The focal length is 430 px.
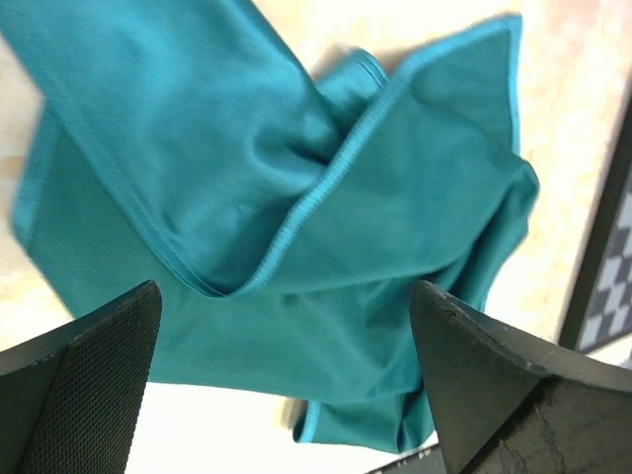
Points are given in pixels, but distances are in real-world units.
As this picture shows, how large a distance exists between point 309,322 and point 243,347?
0.141 feet

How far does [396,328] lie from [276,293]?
0.108 meters

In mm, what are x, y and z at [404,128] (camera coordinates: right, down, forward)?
(48, -60, 239)

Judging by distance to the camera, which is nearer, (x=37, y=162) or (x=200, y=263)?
(x=37, y=162)

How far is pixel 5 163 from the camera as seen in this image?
0.519 feet

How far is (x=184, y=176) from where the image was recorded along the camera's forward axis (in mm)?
192

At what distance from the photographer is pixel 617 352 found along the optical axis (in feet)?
2.123

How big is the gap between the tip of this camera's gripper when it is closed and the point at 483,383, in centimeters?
7.2

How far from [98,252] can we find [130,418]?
0.087 m

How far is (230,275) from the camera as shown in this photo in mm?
211

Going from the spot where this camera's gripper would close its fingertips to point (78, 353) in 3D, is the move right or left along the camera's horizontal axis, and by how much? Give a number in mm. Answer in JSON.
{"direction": "left", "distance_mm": 39}

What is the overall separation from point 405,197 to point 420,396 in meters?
0.177

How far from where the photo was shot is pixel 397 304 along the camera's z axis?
0.978ft

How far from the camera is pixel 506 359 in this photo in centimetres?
8.7

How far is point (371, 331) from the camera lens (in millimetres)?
282

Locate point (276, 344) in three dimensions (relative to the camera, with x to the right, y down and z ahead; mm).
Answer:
(-23, 62, 245)

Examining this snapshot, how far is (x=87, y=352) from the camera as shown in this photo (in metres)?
0.090

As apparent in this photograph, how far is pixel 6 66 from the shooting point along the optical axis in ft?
0.492

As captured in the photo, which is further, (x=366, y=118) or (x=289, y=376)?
(x=289, y=376)

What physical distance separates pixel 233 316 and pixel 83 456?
0.463 ft

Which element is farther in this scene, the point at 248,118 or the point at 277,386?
the point at 277,386

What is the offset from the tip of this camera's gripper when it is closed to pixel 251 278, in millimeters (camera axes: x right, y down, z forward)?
(-20, 0, 50)

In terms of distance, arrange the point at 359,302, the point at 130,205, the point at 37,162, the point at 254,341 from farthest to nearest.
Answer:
1. the point at 359,302
2. the point at 254,341
3. the point at 130,205
4. the point at 37,162

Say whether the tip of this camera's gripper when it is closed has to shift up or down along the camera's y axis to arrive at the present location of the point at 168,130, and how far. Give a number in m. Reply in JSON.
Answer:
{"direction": "up", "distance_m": 0.066}

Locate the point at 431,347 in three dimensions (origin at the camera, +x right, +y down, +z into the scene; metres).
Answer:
(0.034, 0.033, 0.130)

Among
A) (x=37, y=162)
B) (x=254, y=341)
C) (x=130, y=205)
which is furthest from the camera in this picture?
(x=254, y=341)

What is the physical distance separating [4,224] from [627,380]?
201 mm
